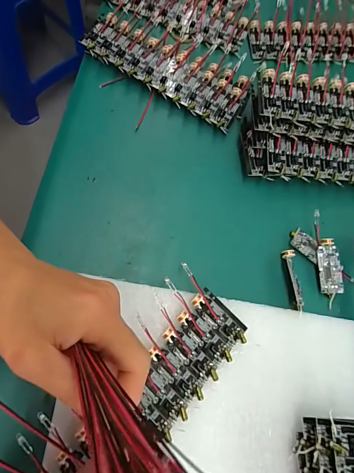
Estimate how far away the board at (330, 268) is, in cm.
25.2
